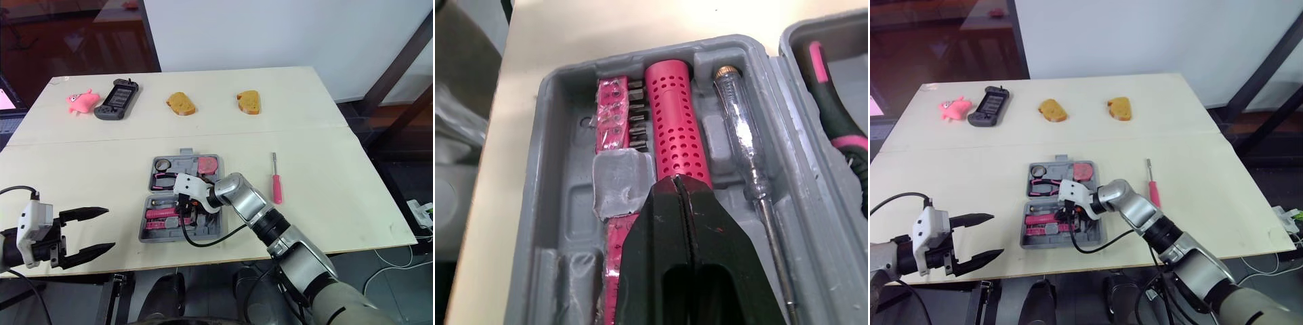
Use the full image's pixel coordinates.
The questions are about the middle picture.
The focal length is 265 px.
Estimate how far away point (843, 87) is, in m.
0.127
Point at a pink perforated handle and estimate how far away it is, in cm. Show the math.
Pixel: (675, 128)
Edges: (654, 130), (697, 122)
Span in pixels = √((697 - 654)² + (130 - 122)²) = 44 px
Physical span ≈ 2.0 cm
Depth = focal length × physical span / span in pixels = 265 × 2.0 / 44 = 12.0 cm
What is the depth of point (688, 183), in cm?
9.5
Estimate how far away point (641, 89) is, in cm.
14.1
